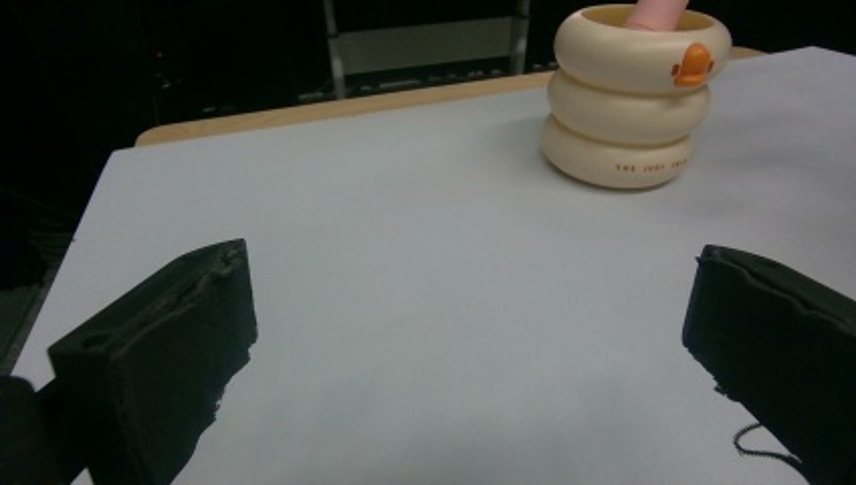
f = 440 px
[request] For a 20cm opening, is the cream holder seen at x=628, y=93 narrow enough?
[reply] yep
